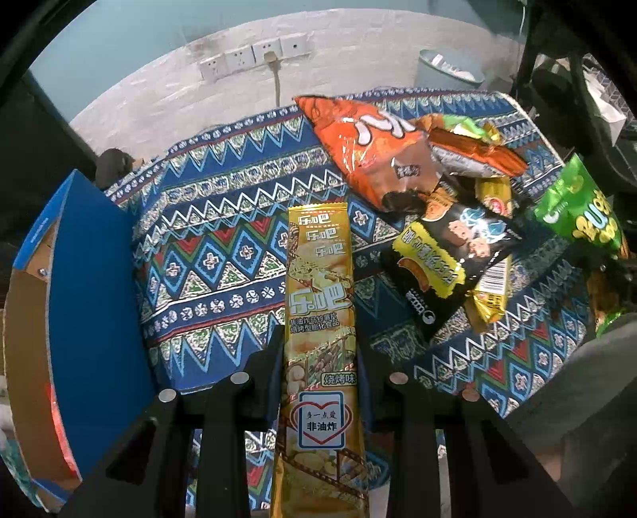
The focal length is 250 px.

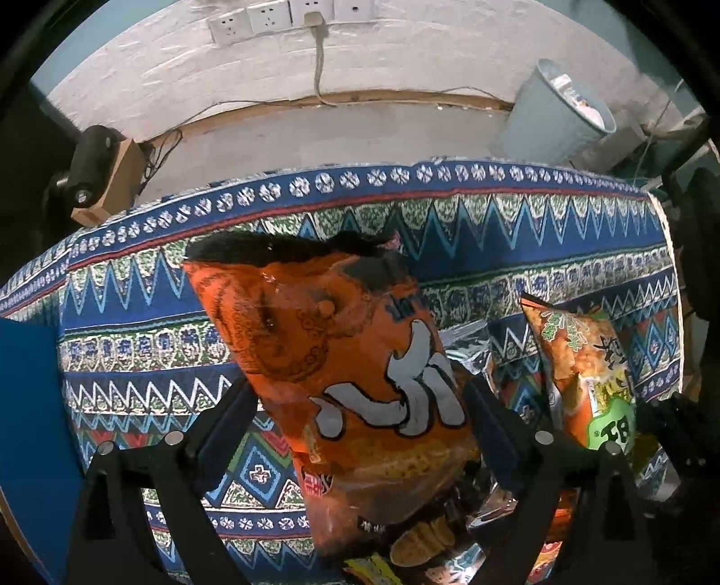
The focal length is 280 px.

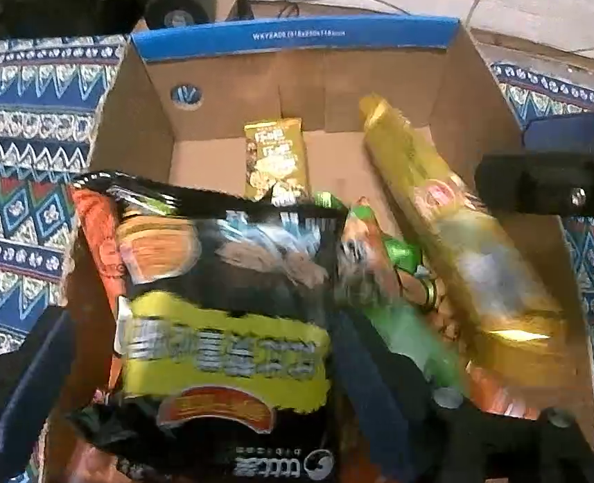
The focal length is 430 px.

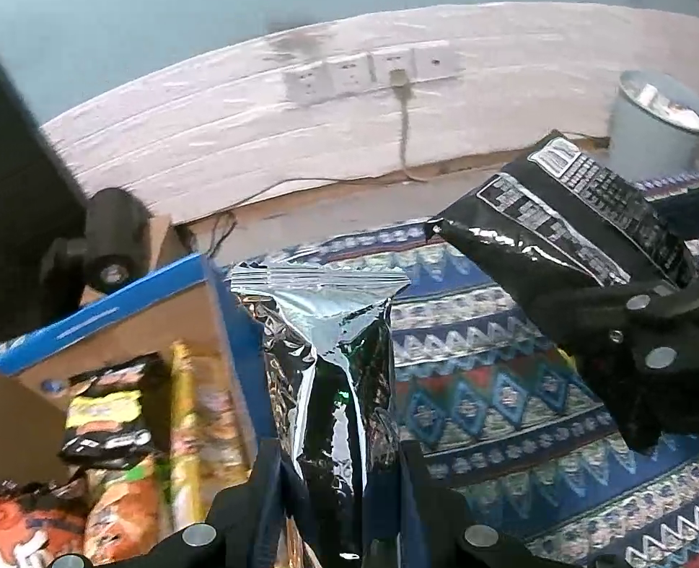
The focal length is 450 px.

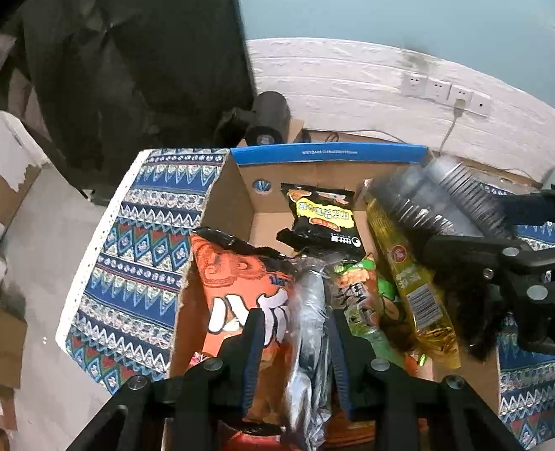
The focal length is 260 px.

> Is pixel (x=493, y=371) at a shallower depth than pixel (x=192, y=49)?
yes
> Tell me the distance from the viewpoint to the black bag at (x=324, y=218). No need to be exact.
It's roughly 0.25 meters from the lens.
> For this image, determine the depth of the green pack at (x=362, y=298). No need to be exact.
Depth: 0.17 meters.
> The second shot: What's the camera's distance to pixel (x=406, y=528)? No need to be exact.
Somewhere near 0.09 meters.
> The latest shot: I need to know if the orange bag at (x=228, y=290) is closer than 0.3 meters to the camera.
yes
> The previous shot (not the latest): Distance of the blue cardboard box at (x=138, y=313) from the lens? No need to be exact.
That's 0.31 meters.
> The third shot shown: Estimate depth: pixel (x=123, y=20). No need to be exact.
About 0.66 meters.
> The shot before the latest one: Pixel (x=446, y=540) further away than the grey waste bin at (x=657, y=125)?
no
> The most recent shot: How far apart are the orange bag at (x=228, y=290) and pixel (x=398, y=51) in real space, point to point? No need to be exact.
Roughly 0.81 meters in a straight line.
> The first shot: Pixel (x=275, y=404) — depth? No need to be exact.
Close to 0.08 meters.
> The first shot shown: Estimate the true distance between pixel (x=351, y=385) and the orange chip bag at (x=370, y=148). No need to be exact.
They're about 0.18 meters apart.
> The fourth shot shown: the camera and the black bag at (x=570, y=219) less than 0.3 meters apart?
yes
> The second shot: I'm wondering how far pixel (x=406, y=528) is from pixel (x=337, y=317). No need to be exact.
About 0.09 meters.
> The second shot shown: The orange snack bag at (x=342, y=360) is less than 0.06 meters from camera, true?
no
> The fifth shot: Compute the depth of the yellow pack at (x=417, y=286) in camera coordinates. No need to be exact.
Maybe 0.17 meters.
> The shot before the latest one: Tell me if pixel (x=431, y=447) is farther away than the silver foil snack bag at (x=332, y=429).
yes
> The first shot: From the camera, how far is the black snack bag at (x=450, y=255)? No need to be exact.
Around 0.16 meters.
